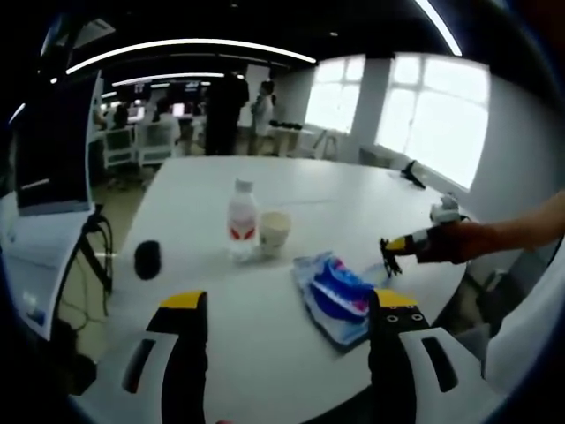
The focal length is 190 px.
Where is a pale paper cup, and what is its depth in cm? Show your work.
Position in the image: (275, 223)
Edge pixels: (275, 212), (275, 255)
Span in the image = 255 - 212 = 43 px
Real span ≈ 9.5 cm
Distance from the camera = focal length * real span / span in the image = 190 * 9.5 / 43 = 42.0 cm
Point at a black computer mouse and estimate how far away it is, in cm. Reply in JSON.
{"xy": [147, 252], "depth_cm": 30.2}
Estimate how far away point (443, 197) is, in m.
0.31
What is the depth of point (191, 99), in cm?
244.2
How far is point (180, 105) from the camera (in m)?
2.42
